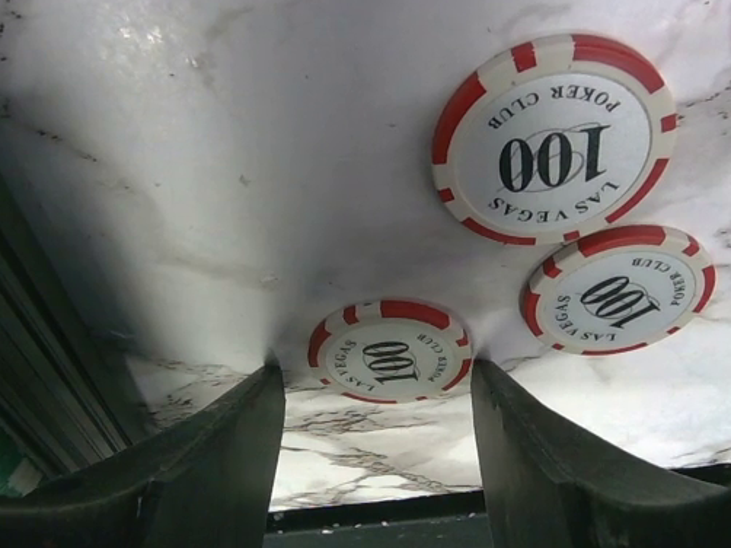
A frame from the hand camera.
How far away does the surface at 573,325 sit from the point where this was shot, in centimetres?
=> It's 12.9 centimetres away.
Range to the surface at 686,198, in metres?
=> The surface at 686,198 sits about 0.104 metres away.
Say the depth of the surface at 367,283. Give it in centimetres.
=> 12.4 centimetres or so.
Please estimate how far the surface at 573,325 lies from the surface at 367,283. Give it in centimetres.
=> I'd say 4.9 centimetres.
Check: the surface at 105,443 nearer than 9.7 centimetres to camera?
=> no
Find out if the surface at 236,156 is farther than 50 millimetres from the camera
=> yes
